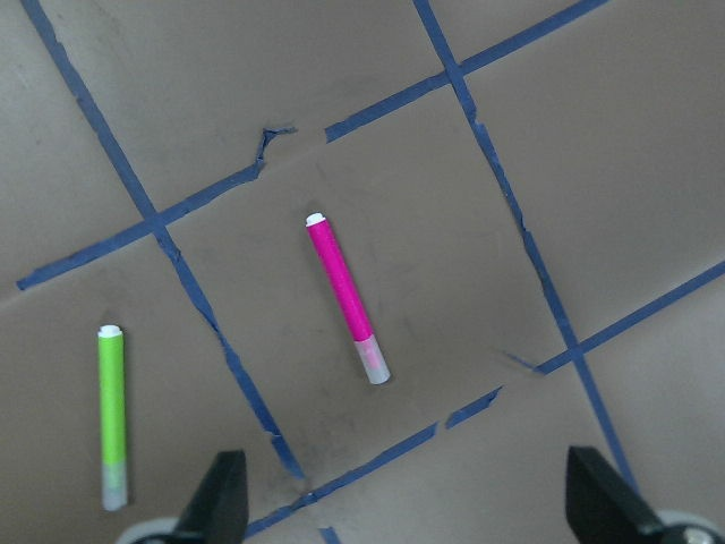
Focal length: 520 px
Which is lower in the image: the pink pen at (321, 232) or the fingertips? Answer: the fingertips
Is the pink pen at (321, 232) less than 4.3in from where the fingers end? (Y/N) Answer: N
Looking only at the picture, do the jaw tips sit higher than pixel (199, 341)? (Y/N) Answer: N
